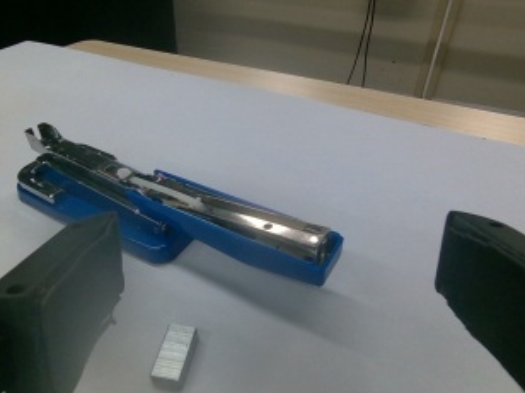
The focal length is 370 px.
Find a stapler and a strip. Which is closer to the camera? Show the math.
Stapler: at (176, 208), depth: about 18.7 cm
Strip: at (174, 353), depth: about 15.4 cm
Depths: 15.4 < 18.7
Answer: strip
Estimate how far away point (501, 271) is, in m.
0.072
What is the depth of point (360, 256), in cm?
19.9
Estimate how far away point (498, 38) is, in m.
1.125
